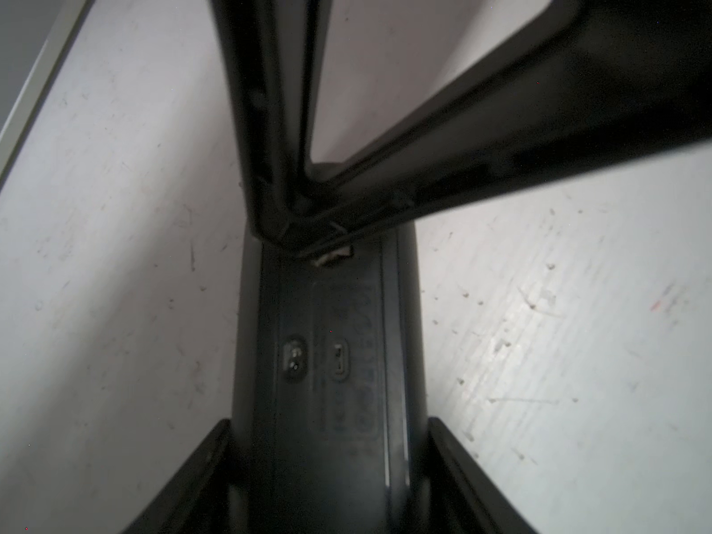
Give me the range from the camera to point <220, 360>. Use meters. ~0.105 m
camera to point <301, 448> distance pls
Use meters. ~0.074 m
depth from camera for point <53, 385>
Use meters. ~0.107 m
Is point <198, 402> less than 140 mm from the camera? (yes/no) yes
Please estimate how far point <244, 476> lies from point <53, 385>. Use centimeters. ~9.6 cm
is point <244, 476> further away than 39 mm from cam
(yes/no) yes
